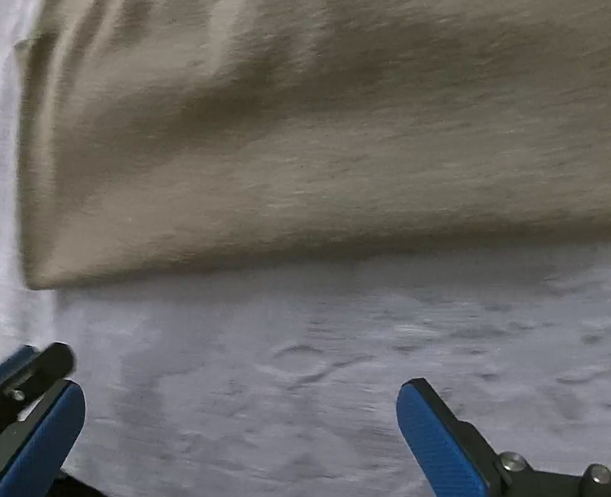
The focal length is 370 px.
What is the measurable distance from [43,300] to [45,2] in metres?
0.27

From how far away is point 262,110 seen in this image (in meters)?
0.15

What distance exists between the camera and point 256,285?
153 mm

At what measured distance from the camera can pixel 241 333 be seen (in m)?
0.16

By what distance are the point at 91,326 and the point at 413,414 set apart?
19.7 cm

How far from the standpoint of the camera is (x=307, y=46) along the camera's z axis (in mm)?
132

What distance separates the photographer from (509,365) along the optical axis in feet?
0.38

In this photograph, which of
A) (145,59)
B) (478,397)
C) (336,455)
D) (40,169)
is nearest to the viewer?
(478,397)

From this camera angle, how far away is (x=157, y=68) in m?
0.17

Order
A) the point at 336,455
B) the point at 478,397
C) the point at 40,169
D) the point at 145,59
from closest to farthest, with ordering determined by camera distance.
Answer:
1. the point at 478,397
2. the point at 336,455
3. the point at 145,59
4. the point at 40,169

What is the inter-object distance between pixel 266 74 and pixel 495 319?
0.13m

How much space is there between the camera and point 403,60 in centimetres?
12.1

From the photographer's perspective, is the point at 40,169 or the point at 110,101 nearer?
the point at 110,101

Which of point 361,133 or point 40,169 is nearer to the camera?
point 361,133

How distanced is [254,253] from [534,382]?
12.3cm

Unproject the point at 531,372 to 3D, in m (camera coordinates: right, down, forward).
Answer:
(0.085, 0.042, 0.113)

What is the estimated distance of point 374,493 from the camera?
0.449 feet

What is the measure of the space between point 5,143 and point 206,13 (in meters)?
0.27

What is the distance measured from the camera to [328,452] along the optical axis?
0.14m

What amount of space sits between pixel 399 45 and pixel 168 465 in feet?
0.79

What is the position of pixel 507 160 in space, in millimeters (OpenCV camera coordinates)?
(71, -31, 113)

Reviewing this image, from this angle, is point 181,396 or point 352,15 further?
point 181,396

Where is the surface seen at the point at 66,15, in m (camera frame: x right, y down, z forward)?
(-0.173, -0.189, 0.205)
